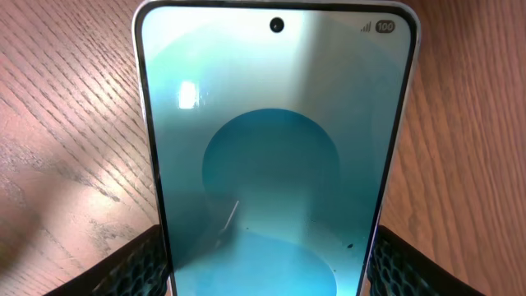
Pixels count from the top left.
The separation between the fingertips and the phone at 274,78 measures 5.8 cm.
